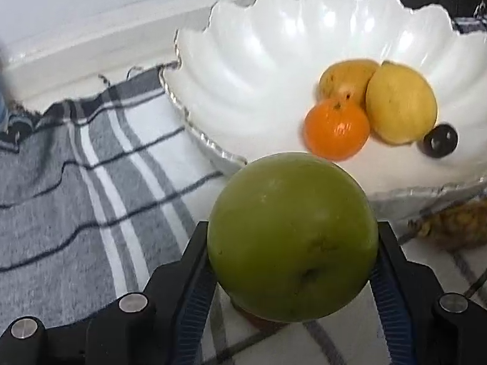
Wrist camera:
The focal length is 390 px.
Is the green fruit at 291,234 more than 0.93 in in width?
yes
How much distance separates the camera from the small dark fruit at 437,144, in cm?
Depth: 27.9 cm.
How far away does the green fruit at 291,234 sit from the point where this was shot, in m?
I'd say 0.087 m.
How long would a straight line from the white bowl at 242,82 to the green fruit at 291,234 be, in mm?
~272 mm
